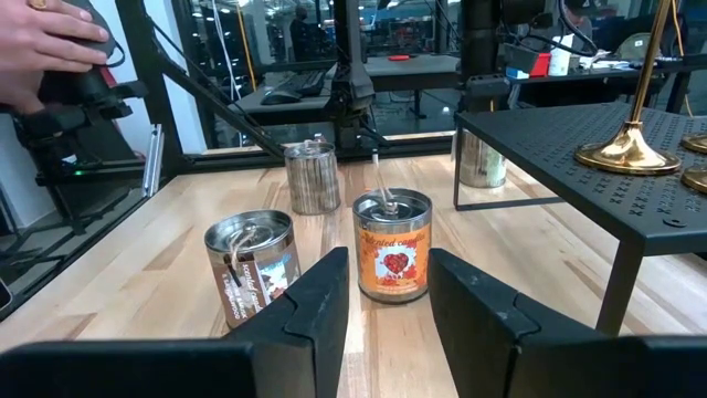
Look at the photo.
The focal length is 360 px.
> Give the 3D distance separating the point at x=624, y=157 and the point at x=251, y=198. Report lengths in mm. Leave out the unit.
534
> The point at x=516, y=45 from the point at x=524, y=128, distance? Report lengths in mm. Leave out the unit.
220
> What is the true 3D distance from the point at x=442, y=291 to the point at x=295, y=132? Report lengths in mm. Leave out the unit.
1038
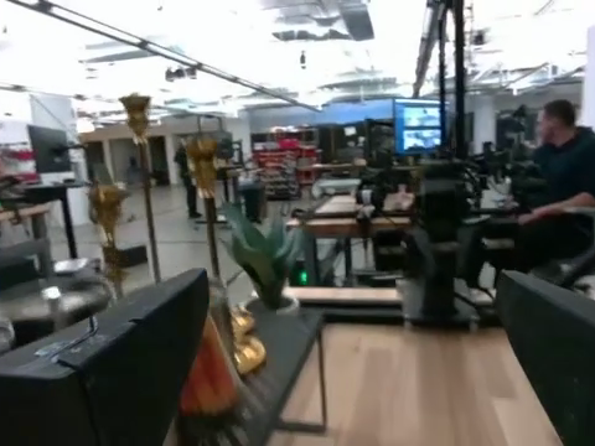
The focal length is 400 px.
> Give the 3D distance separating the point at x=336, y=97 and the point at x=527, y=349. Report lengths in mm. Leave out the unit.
5100
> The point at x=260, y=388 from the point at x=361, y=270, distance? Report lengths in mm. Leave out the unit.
2637
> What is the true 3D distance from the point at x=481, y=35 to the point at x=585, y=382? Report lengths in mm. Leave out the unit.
4973
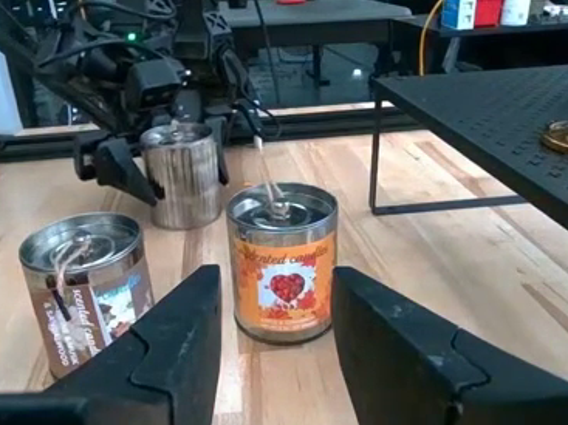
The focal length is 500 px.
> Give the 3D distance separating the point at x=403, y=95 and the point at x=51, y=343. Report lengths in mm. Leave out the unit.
318
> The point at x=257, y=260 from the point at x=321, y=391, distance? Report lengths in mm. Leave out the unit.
90
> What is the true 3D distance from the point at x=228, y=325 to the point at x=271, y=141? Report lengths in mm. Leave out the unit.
460
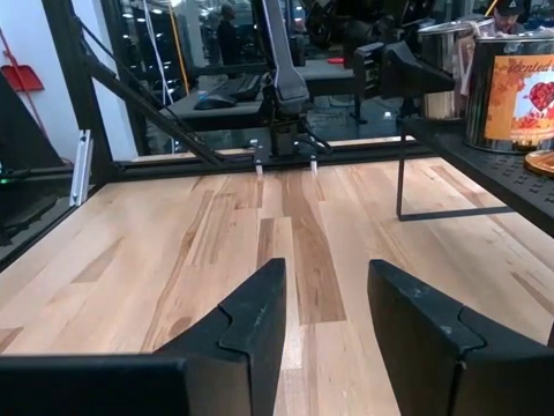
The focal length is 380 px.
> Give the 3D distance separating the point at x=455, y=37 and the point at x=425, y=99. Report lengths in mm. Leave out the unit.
66
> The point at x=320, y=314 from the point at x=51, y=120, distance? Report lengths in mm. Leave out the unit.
4111
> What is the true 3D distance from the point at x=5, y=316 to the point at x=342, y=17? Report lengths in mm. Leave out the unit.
531
